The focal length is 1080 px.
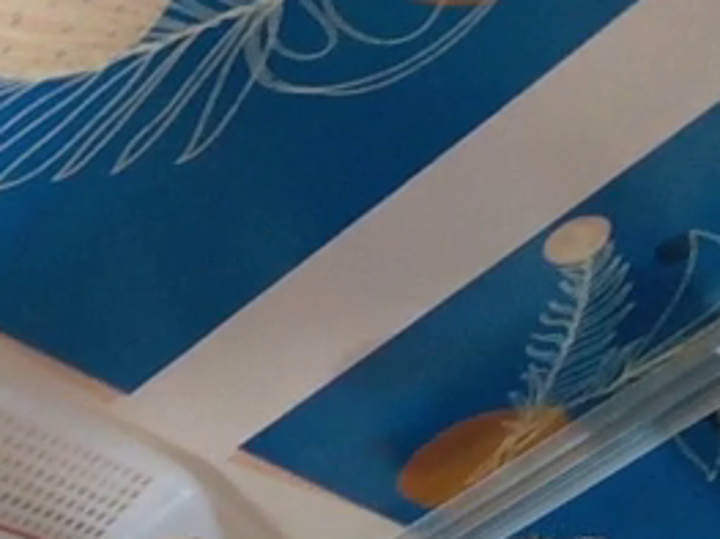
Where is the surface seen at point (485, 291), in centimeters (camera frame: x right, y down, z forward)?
(9.1, 1.5, 82.4)

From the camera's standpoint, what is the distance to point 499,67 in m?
0.67

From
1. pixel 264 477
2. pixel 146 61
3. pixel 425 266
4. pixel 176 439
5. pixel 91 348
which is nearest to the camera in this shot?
pixel 146 61

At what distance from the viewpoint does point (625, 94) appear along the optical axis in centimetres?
72.1

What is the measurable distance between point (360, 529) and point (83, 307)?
436mm

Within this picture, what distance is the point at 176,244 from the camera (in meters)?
0.68

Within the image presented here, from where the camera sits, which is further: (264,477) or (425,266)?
(264,477)

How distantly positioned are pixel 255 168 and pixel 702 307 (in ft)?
1.46

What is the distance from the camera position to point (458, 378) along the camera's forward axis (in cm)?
89.8

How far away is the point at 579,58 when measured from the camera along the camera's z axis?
2.239ft

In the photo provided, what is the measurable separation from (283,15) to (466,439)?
1.632ft

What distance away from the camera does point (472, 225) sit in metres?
0.76

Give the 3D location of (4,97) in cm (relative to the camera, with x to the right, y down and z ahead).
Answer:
(-19.3, -9.3, 56.1)

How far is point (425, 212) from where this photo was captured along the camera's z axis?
739mm

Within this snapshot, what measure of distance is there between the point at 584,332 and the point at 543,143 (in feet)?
0.75

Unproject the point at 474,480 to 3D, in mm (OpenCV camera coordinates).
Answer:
(102, 192, 1028)

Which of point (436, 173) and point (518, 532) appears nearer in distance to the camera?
point (436, 173)

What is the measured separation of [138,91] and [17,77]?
0.223 ft

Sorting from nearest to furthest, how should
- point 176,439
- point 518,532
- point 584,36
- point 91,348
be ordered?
1. point 584,36
2. point 91,348
3. point 176,439
4. point 518,532

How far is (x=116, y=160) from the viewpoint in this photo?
24.36 inches

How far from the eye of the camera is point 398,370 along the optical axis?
862 mm

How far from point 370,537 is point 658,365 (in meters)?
0.31
